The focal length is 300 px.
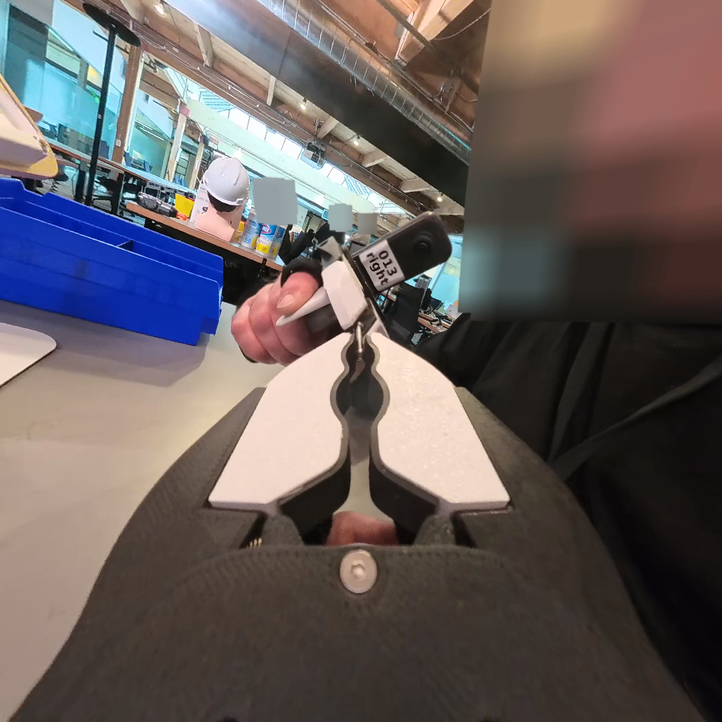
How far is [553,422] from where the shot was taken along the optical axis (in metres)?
0.282

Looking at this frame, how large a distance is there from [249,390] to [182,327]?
132 millimetres

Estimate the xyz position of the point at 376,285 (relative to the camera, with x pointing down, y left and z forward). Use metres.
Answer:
(-0.073, -0.015, 0.293)

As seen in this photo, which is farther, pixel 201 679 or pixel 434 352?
pixel 434 352

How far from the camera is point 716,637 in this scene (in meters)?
0.167

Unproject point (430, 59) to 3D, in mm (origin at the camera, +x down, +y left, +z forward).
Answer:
(-3302, -755, 3315)

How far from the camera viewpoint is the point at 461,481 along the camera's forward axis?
0.220 ft

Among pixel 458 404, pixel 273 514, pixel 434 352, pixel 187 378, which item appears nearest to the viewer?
pixel 273 514

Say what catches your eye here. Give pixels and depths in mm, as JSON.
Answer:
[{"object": "grey table", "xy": [97, 410], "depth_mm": 257}]

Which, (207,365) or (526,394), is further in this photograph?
(207,365)

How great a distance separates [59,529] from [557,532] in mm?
245

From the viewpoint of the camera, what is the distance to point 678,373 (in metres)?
0.221

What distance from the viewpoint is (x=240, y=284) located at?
2.036 m

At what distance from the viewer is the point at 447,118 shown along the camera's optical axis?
3544 mm

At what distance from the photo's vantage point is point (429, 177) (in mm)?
4207

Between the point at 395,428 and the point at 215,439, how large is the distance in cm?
4.6

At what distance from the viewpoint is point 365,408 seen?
1.504ft

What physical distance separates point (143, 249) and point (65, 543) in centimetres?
50.0
